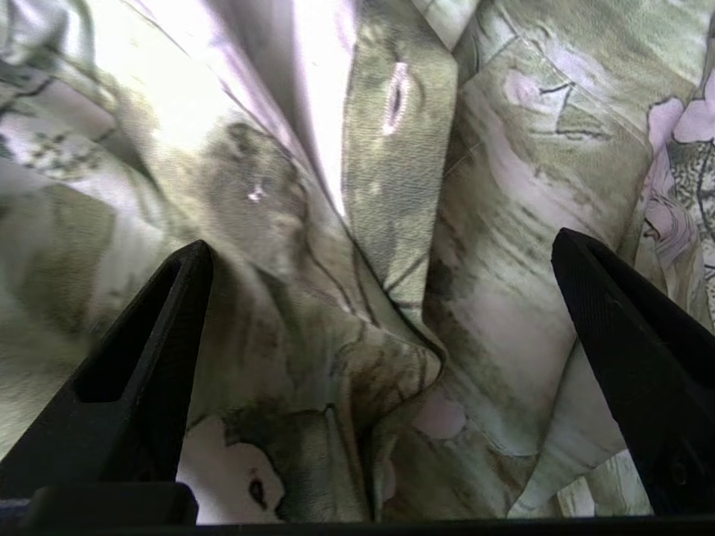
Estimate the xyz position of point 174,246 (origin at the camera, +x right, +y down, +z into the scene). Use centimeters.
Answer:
(-4.7, -0.6, 12.1)

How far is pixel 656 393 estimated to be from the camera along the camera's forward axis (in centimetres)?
9.1

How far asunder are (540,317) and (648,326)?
0.053m

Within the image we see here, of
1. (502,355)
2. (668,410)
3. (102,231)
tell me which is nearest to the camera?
(668,410)

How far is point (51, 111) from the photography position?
11.1cm

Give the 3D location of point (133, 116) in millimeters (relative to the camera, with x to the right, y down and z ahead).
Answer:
(-56, -38, 118)

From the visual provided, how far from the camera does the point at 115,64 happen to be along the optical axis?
11.6 cm

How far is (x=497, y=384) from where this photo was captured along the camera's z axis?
0.148 meters

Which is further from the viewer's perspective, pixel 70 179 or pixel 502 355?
pixel 502 355

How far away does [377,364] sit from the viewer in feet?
0.411

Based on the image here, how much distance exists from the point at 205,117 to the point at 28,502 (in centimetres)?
8.6

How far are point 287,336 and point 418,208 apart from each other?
47 mm

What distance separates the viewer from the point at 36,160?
106 mm

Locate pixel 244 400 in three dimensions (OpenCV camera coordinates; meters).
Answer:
(-0.030, 0.035, 0.127)

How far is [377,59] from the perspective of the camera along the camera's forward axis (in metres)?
0.122

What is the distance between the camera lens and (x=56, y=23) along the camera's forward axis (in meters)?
0.113

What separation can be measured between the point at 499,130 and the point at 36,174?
0.137m

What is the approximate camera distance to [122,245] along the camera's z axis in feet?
0.388

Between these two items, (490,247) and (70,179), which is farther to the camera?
(490,247)

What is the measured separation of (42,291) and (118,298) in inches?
0.65

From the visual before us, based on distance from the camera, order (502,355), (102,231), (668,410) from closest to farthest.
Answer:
(668,410) < (102,231) < (502,355)

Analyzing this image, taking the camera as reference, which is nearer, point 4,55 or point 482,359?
point 4,55

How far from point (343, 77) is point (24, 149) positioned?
3.01 inches
